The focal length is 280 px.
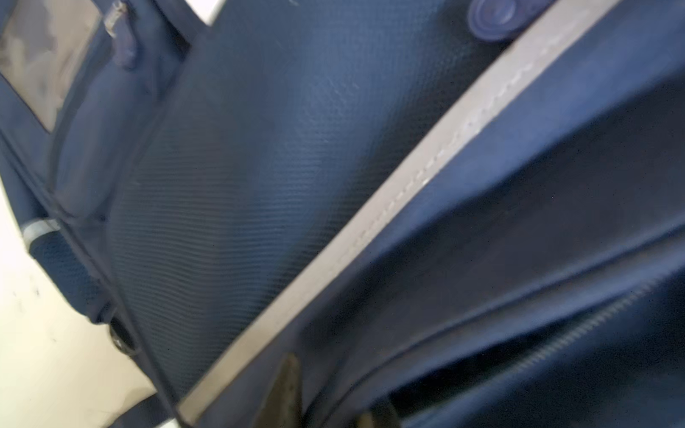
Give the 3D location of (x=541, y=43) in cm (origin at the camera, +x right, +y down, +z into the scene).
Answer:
(4.1, -3.4, 6.1)

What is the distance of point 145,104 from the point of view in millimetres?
137

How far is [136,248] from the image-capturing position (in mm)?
133

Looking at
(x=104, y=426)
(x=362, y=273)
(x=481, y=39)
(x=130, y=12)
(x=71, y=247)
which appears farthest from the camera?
(x=104, y=426)

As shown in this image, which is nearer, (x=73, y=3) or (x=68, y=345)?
(x=73, y=3)

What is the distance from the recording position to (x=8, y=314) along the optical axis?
0.828ft

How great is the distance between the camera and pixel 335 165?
0.09 meters

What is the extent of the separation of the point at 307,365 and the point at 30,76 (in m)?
0.24

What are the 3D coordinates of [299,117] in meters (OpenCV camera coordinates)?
(-0.014, -0.030, 0.093)

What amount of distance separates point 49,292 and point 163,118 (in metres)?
0.24

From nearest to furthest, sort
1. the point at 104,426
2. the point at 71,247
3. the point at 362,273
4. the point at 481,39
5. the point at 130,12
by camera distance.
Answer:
the point at 481,39
the point at 362,273
the point at 130,12
the point at 71,247
the point at 104,426

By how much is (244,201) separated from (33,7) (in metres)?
0.20

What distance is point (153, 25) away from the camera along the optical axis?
0.13 meters

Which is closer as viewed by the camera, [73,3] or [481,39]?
[481,39]

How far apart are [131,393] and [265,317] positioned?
21.2cm

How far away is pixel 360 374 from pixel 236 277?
65 mm

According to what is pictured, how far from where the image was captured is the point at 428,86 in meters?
0.08

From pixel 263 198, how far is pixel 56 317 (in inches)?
11.03

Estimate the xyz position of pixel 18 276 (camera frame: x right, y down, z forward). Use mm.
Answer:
(-304, 54, 250)

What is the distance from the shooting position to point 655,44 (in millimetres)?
57

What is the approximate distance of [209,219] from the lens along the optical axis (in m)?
0.11

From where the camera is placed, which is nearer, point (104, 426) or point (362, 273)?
point (362, 273)

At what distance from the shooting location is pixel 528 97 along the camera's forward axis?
63mm
